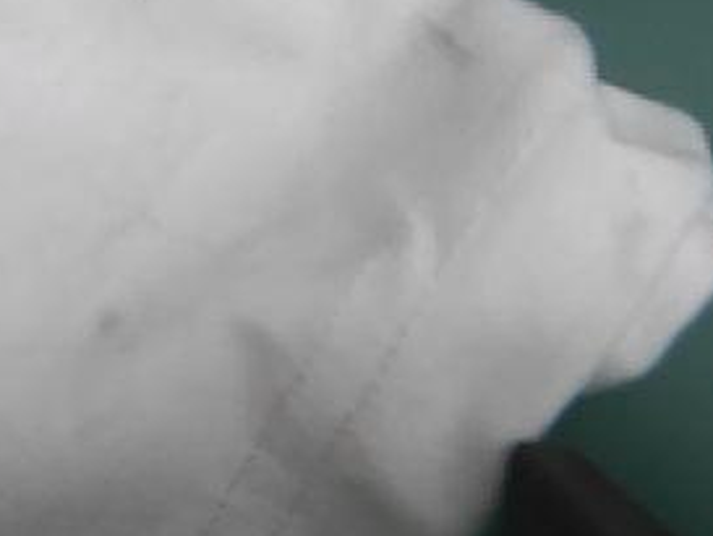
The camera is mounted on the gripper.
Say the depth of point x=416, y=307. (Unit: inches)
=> 5.3
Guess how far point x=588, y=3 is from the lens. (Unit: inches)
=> 6.1
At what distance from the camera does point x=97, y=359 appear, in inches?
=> 5.5
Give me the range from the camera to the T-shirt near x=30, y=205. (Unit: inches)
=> 5.7
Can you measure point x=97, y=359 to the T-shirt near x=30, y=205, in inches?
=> 0.8
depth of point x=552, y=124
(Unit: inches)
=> 5.4
